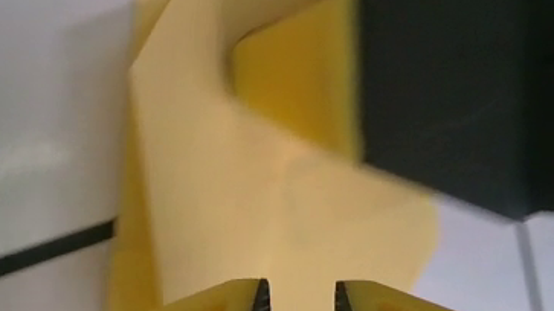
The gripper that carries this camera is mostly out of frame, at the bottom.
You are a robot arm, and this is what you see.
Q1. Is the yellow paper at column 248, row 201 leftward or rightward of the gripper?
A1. left

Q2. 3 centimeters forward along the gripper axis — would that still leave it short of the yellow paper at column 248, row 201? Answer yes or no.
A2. yes

